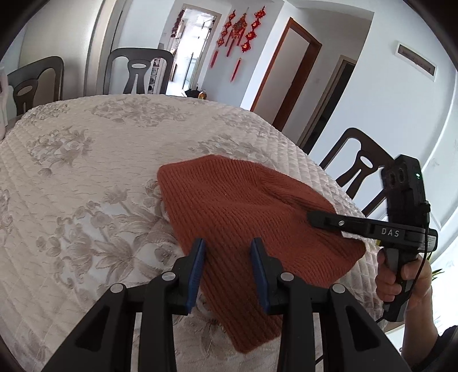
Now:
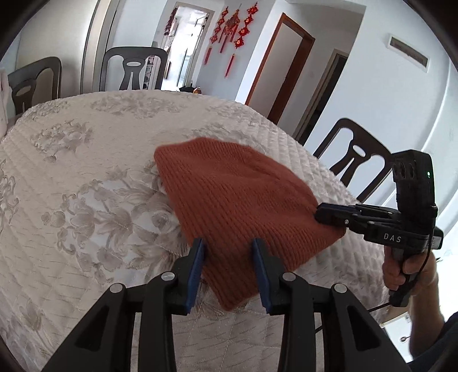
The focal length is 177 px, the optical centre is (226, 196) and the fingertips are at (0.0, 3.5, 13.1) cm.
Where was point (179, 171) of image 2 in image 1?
[186, 196]
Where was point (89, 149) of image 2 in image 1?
[87, 163]
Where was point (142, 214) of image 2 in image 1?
[144, 246]
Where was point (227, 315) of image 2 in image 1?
[236, 354]
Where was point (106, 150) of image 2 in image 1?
[105, 164]
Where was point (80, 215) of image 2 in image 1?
[77, 244]
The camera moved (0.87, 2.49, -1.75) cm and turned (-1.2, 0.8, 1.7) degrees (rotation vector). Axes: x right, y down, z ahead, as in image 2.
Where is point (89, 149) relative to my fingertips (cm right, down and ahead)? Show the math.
In image 1: (87, 163)
Lens distortion: too large to triangulate
Depth by eye ≈ 18.8 cm
Right of the camera ≈ -19.4 cm
Down from the camera ≈ -6.6 cm
Offset = (right, down, depth) - fingertips = (-19.4, -6.6, 18.8) - (0.0, 3.5, 13.1) = (-19.4, -10.1, 5.7) cm
Between the fingers? no
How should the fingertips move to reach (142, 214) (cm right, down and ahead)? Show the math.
In image 1: (144, 246)
Lens distortion: too large to triangulate
Depth by eye ≈ 15.1 cm
Right of the camera ≈ -7.9 cm
Down from the camera ≈ 1.7 cm
Offset = (right, down, depth) - fingertips = (-7.9, 1.7, 15.1) - (0.0, 3.5, 13.1) = (-7.9, -1.8, 2.0) cm
Between the fingers? no
